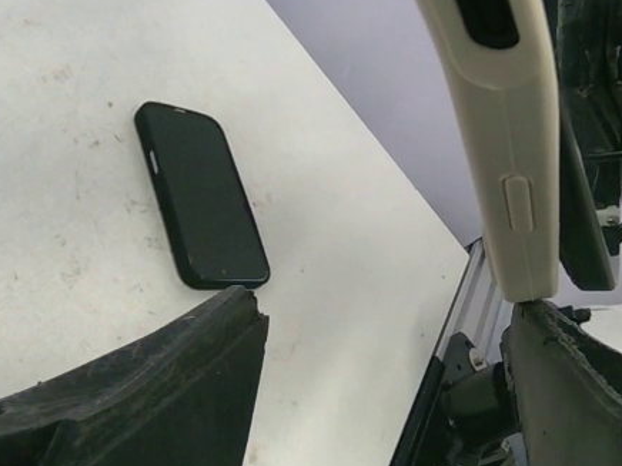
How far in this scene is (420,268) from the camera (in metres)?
0.651

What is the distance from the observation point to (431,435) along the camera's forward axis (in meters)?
0.508

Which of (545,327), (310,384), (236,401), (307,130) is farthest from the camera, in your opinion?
(307,130)

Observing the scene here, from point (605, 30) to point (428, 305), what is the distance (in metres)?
0.521

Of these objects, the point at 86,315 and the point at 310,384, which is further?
the point at 310,384

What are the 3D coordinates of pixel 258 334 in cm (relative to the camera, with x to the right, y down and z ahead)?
(-1.2, 2.4, 15.1)

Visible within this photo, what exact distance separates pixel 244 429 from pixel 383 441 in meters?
0.368

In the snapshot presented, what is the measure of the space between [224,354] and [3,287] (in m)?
0.265

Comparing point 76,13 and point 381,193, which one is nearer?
point 76,13

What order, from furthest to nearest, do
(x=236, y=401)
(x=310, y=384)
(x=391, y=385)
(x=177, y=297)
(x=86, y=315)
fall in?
(x=391, y=385) → (x=310, y=384) → (x=177, y=297) → (x=86, y=315) → (x=236, y=401)

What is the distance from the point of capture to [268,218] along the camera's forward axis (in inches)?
20.56

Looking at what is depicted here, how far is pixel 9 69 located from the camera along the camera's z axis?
1.382ft

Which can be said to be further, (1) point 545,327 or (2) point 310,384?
(2) point 310,384

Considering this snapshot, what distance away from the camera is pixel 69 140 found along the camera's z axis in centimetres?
42.5

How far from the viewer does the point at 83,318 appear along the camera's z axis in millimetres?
368

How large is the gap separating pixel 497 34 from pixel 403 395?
1.623ft

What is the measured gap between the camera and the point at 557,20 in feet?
0.421

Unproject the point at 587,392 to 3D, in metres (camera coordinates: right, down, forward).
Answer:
(0.038, 0.022, 0.080)

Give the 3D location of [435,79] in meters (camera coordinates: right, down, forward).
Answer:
(0.150, -0.183, 0.720)

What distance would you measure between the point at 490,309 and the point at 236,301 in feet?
2.028

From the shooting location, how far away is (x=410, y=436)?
1.639 ft

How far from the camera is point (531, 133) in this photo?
73 millimetres

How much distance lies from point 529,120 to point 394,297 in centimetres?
53.0
